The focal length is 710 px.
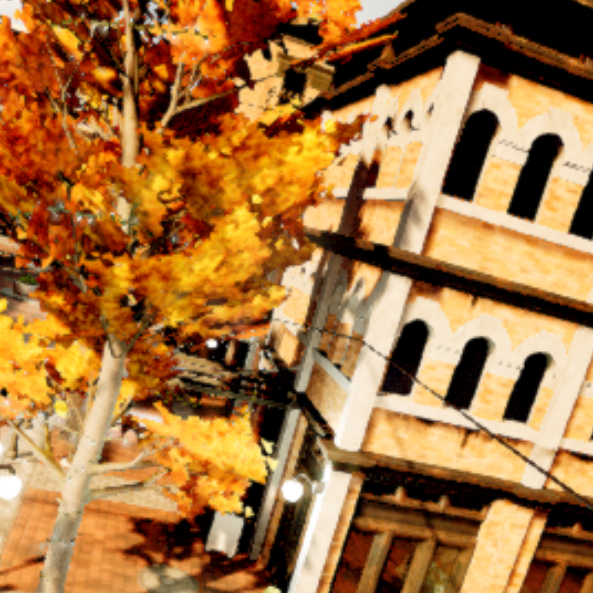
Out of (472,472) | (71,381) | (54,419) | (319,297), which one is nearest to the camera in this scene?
(71,381)

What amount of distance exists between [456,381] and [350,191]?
3977mm

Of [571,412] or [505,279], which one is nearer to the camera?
[505,279]

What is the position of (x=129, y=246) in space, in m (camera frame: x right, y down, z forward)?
(-1.90, -0.52, 8.19)

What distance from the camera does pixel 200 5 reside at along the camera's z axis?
7.95 m

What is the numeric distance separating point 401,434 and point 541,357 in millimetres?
2401

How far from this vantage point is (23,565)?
1069 centimetres

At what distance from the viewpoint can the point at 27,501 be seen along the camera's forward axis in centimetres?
1289

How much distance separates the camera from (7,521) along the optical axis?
39.1 feet

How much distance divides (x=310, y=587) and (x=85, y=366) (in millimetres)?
4528

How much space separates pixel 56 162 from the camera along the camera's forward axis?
6.67m

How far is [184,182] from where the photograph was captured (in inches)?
298

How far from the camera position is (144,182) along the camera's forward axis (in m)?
7.52

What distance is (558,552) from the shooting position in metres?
11.1

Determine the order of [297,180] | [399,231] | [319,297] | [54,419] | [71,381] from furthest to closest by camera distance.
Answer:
[54,419]
[319,297]
[399,231]
[71,381]
[297,180]

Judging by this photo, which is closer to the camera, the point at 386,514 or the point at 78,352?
the point at 78,352

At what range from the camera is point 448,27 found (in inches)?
366

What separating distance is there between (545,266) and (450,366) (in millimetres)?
1903

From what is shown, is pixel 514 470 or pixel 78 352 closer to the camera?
pixel 78 352

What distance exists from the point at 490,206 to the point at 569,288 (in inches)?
68.0

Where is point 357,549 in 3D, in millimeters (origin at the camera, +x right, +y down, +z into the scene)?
(934, 3918, 10446)

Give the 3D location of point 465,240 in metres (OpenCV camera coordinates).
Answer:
(2.28, -0.70, 9.78)

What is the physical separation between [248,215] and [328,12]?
12.8 meters
